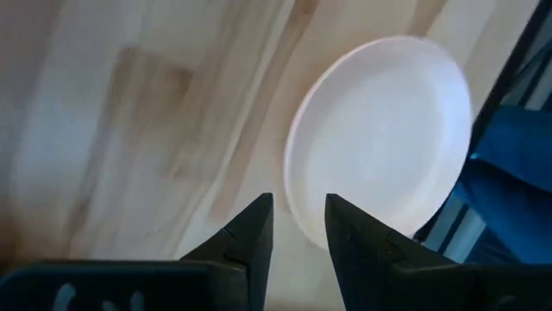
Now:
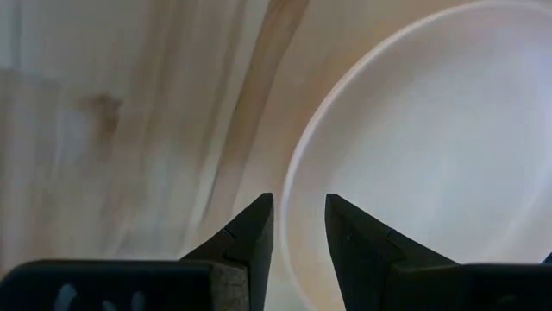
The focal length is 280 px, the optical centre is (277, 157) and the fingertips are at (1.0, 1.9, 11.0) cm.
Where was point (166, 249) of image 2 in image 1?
[205, 180]
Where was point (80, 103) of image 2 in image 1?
[168, 73]
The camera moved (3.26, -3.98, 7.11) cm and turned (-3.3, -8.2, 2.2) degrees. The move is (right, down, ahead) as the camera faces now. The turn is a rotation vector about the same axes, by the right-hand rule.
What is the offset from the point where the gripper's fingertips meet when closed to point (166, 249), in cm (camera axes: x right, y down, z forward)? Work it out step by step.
Match in image 1: (205, 180)
Lens distortion: small
Without the rotation = (205, 180) rotated by (3.3, 8.2, -2.2) degrees = (247, 165)
Parallax in y = 165 − 249 = -84 px
Pixels from centre = 165 − 157 = 8 px
Depth = (focal length × move down − pixels from centre × move ahead) / parallax = (280 × (-3.98) − 8 × 7.11) / (-84) = (-1114.4 − 56.88) / (-84) = -1171.28 / (-84) = 13.9 cm
Right of the camera = (x − centre x) × depth / focal length = (166 − 277) × 13.9 / 280 = -5.5 cm
Down from the camera = (y − centre y) × depth / focal length = (249 − 157) × 13.9 / 280 = 4.6 cm
From the fingertips = (right, down, depth) − fingertips = (-5.5, 4.6, 13.9) − (1.0, 1.9, 11.0) = (-6.5, 2.7, 2.9) cm
Would the fingertips close on that exact spot? no
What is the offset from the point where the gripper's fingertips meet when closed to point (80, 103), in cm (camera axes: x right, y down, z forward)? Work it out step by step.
Match in image 1: (168, 73)
Lens distortion: small
Without the rotation = (168, 73) rotated by (3.3, 8.2, -2.2) degrees = (207, 63)
Parallax in x = 207 − 80 = 127 px
Pixels from centre = 207 − 277 = -70 px
Depth = (focal length × move right − pixels from centre × move ahead) / parallax = (280 × 3.26 − (-70) × 7.11) / 127 = (912.8 − (-497.7)) / 127 = 1410.5 / 127 = 11.1 cm
Right of the camera = (x − centre x) × depth / focal length = (80 − 277) × 11.1 / 280 = -7.8 cm
Down from the camera = (y − centre y) × depth / focal length = (103 − 157) × 11.1 / 280 = -2.1 cm
From the fingertips = (right, down, depth) − fingertips = (-7.8, -2.1, 11.1) − (1.0, 1.9, 11.0) = (-8.8, -4.0, 0.1) cm
Would the fingertips close on that exact spot? no
